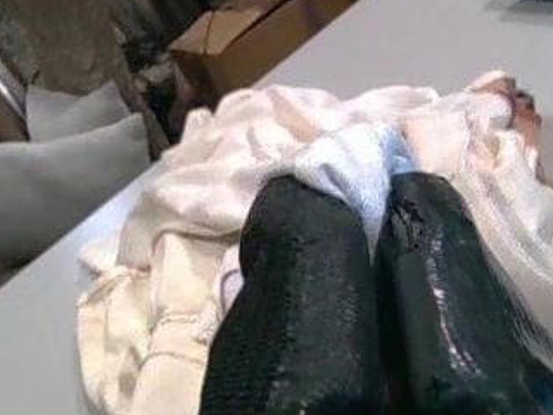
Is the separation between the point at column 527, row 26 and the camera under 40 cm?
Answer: No
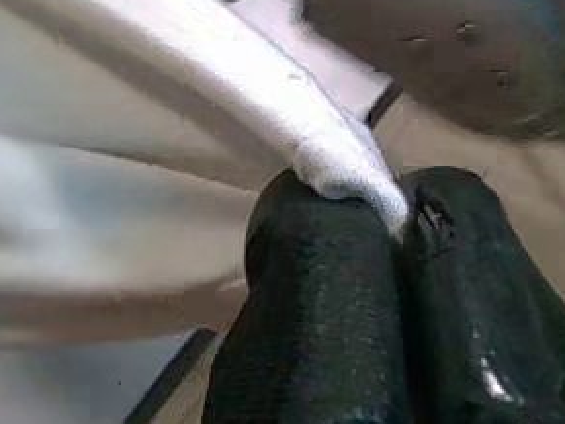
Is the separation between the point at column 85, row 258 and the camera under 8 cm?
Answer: No
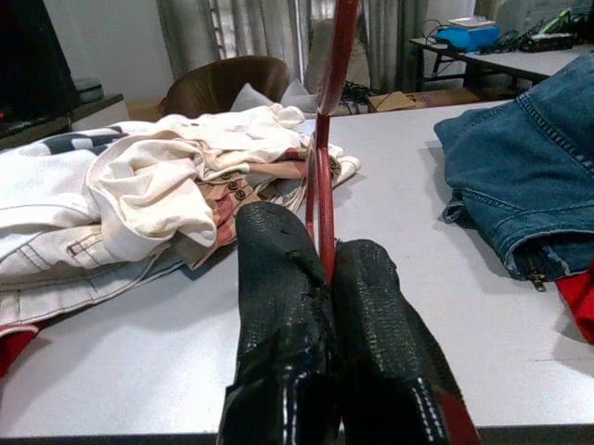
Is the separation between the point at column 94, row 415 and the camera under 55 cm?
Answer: Yes
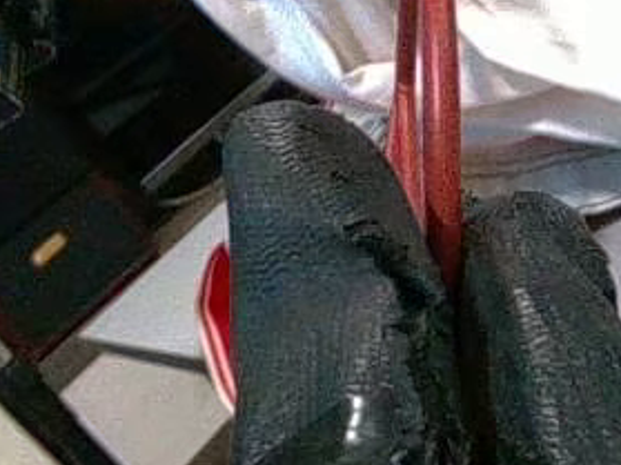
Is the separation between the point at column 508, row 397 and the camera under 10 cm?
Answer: Yes
